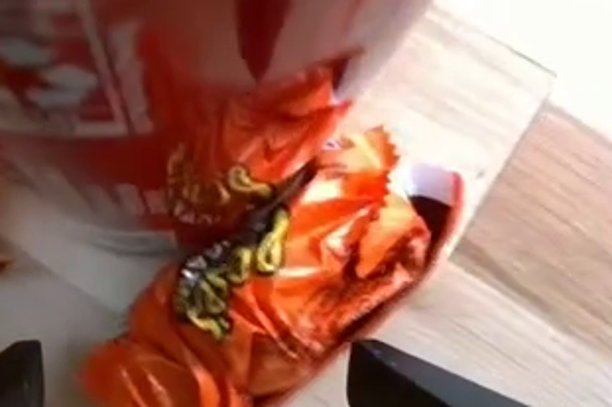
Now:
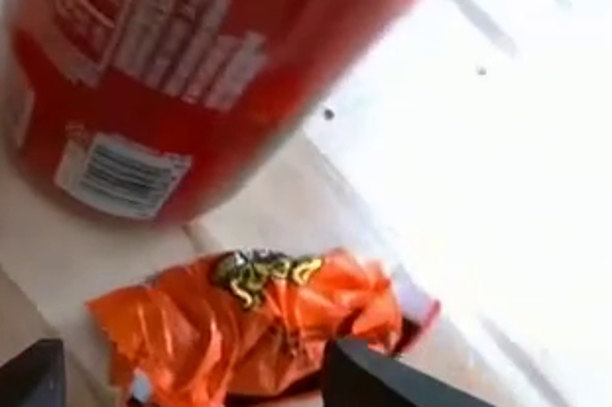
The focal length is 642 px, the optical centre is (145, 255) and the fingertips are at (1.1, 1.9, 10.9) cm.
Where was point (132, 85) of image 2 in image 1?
[54, 142]
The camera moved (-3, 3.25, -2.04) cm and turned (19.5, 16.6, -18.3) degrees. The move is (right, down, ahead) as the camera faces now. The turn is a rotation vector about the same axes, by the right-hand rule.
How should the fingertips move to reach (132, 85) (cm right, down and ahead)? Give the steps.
Match in image 1: (54, 142)
Lens distortion: small
With the camera's turn undone = (54, 142) rotated by (-19.5, -16.6, 18.3) degrees = (-138, 304)
Parallax in x = -138 − 132 = -270 px
Pixels from centre = -138 − 145 = -283 px
Depth = (focal length × move right − pixels from centre × move ahead) ÷ parallax = (642 × (-3) − (-283) × (-2.04)) ÷ (-270) = (-1926 − 577.32) ÷ (-270) = -2503.32 ÷ (-270) = 9.3 cm
Right of the camera = (x − centre x) × depth ÷ focal length = (132 − 145) × 9.3 ÷ 642 = -0.2 cm
Down from the camera = (y − centre y) × depth ÷ focal length = (85 − 255) × 9.3 ÷ 642 = -2.5 cm
Offset = (right, down, depth) − fingertips = (-0.2, -2.5, 9.3) − (1.1, 1.9, 10.9) = (-1.3, -4.4, -1.6) cm
Between the fingers? no
